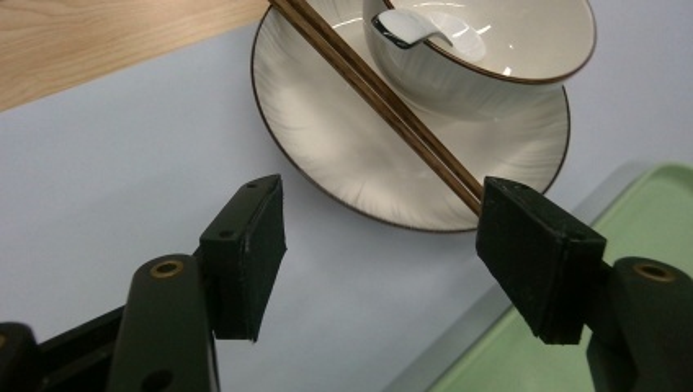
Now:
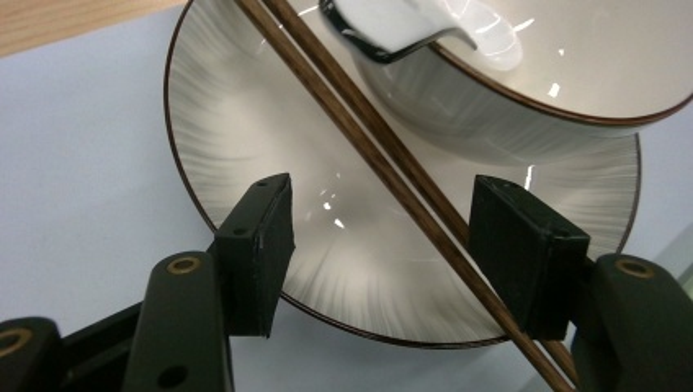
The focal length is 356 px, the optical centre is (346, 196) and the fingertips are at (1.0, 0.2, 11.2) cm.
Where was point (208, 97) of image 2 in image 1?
[273, 87]
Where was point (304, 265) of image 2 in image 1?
[349, 191]
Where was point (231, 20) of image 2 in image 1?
[282, 36]
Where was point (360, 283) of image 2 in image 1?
[386, 203]
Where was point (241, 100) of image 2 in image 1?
[293, 90]
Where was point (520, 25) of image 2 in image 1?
[481, 29]
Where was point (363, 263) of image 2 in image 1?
[386, 191]
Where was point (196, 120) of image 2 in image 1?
[270, 102]
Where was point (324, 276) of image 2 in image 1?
[362, 200]
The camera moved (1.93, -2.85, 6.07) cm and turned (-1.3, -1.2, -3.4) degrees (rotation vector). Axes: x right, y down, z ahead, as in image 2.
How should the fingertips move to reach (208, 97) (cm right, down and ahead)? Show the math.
In image 1: (273, 87)
Lens distortion: small
Corrected for the turn = (273, 87) rotated by (1.3, 1.2, 3.4) degrees = (287, 75)
Parallax in x = 287 - 208 = 79 px
Pixels from centre = 287 - 346 = -59 px
Depth = (focal length * move right - pixels from centre * move ahead) / parallax = (356 * 1.93 - (-59) * 6.07) / 79 = (687.08 - (-358.13)) / 79 = 1045.21 / 79 = 13.2 cm
Right of the camera = (x - centre x) * depth / focal length = (208 - 346) * 13.2 / 356 = -5.1 cm
Down from the camera = (y - centre y) * depth / focal length = (97 - 196) * 13.2 / 356 = -3.7 cm
From the fingertips = (right, down, depth) - fingertips = (-5.1, -3.7, 13.2) - (1.0, 0.2, 11.2) = (-6.1, -3.9, 2.0) cm
If I closed now, would that point be between the fingertips? no
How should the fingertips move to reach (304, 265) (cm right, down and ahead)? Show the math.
In image 1: (349, 191)
Lens distortion: small
Corrected for the turn = (349, 191) rotated by (1.3, 1.2, 3.4) degrees = (357, 183)
Parallax in y = 183 - 265 = -82 px
Pixels from centre = 183 - 196 = -13 px
Depth = (focal length * move down - pixels from centre * move ahead) / parallax = (356 * (-2.85) - (-13) * 6.07) / (-82) = (-1014.6 - (-78.91)) / (-82) = -935.69 / (-82) = 11.4 cm
Right of the camera = (x - centre x) * depth / focal length = (304 - 346) * 11.4 / 356 = -1.3 cm
Down from the camera = (y - centre y) * depth / focal length = (265 - 196) * 11.4 / 356 = 2.2 cm
From the fingertips = (right, down, depth) - fingertips = (-1.3, 2.2, 11.4) - (1.0, 0.2, 11.2) = (-2.3, 2.0, 0.2) cm
If I closed now, would that point be between the fingertips? no
